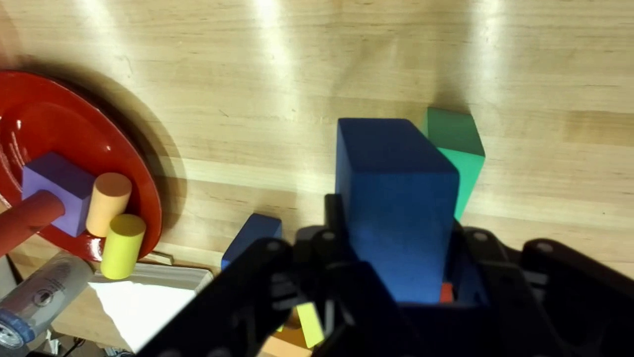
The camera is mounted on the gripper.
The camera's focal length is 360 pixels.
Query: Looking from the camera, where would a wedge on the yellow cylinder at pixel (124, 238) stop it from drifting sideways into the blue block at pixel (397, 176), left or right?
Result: Right
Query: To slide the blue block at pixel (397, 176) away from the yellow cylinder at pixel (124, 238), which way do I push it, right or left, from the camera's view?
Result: Right
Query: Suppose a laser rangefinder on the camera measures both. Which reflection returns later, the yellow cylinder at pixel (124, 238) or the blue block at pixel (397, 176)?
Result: The yellow cylinder
